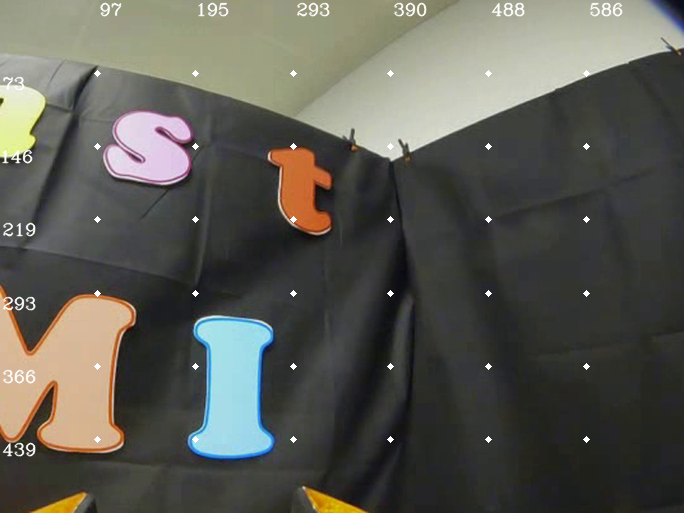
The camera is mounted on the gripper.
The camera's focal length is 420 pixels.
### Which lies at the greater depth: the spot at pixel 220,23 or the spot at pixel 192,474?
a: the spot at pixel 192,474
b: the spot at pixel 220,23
b

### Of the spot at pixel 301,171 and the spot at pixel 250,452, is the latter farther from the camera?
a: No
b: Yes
a

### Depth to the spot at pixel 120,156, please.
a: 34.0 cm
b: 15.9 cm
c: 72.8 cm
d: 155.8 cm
c

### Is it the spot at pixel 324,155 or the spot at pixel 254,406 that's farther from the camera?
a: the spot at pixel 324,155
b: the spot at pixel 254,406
a

